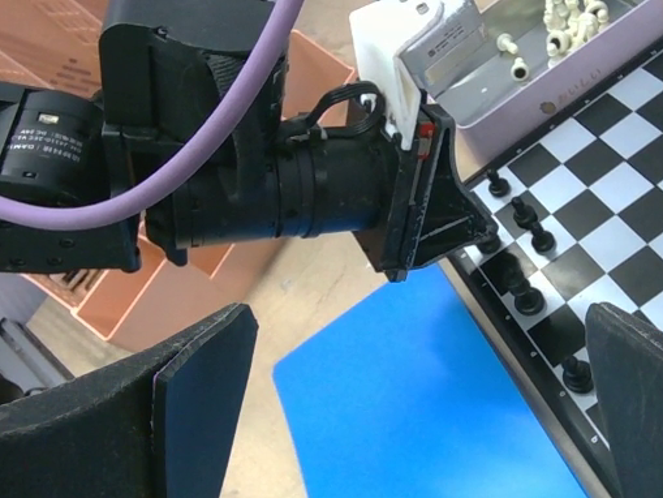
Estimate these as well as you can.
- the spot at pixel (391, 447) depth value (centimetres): 36.8
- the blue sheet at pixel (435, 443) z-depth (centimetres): 35.1
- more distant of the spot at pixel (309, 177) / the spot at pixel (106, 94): spot at pixel (309, 177)
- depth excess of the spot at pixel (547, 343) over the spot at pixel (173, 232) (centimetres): 5.7
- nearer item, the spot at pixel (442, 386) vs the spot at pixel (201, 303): spot at pixel (442, 386)
